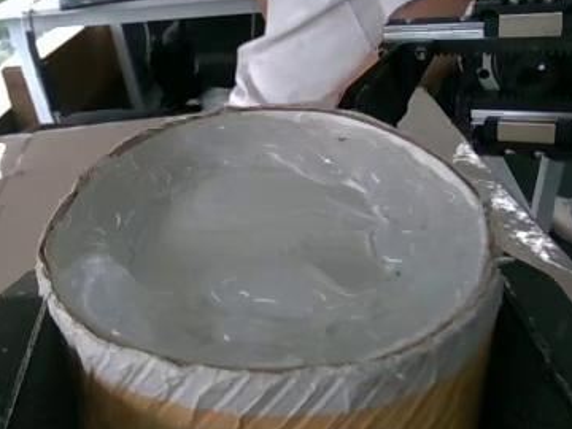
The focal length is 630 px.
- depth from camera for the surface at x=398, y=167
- Roughly 0.094 m
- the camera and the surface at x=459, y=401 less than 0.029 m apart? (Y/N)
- N
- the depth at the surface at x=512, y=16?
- Roughly 0.206 m
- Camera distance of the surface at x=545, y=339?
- Roughly 0.070 m
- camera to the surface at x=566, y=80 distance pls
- Roughly 0.209 m
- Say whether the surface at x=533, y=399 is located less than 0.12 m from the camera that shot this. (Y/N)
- Y
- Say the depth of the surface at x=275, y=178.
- Roughly 0.097 m
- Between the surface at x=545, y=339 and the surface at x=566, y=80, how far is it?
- Roughly 0.160 m
